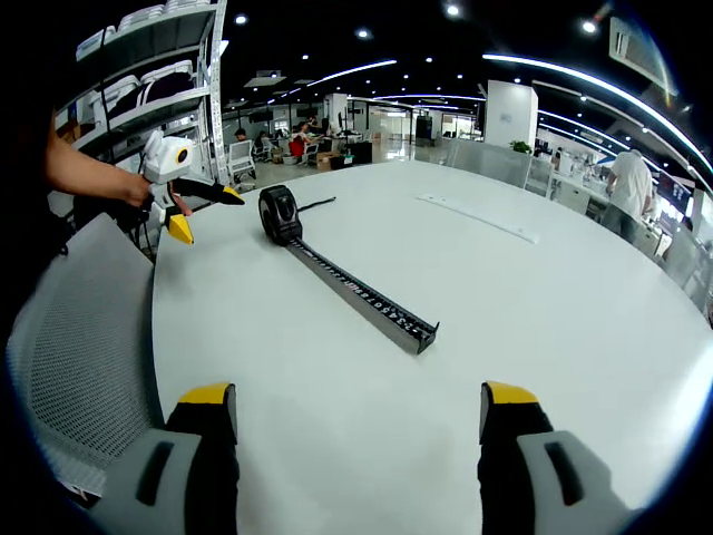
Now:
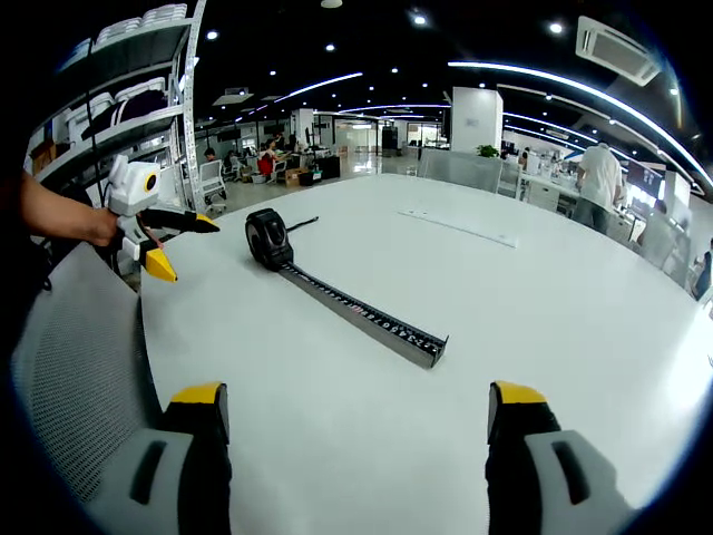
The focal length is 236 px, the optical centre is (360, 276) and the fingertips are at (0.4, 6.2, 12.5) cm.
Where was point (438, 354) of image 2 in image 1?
[426, 341]
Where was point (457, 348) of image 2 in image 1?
[451, 337]
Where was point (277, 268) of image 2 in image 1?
[285, 242]
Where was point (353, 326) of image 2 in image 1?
[347, 303]
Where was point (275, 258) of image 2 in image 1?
[283, 233]
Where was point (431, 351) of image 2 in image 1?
[419, 336]
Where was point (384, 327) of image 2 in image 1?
[376, 306]
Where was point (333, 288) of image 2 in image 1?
[334, 264]
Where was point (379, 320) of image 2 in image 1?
[372, 299]
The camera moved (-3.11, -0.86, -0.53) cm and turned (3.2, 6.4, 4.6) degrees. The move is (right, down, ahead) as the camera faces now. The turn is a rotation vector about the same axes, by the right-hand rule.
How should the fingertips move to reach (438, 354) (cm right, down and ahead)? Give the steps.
Same point in image 1: (426, 341)
Lens distortion: too large to triangulate
Estimated depth ≈ 19.9 cm
Right of the camera ≈ 7.1 cm
Down from the camera ≈ 7.2 cm
Offset = (right, down, depth) - fingertips = (7.1, 7.2, 19.9) - (0.4, 6.2, 12.5) = (6.7, 1.0, 7.4) cm
Between the fingers? no
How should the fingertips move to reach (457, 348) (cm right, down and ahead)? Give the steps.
Same point in image 1: (451, 337)
Lens distortion: too large to triangulate
Estimated depth ≈ 21.9 cm
Right of the camera ≈ 9.8 cm
Down from the camera ≈ 7.4 cm
Offset = (right, down, depth) - fingertips = (9.8, 7.4, 21.9) - (0.4, 6.2, 12.5) = (9.4, 1.2, 9.4) cm
Between the fingers? no
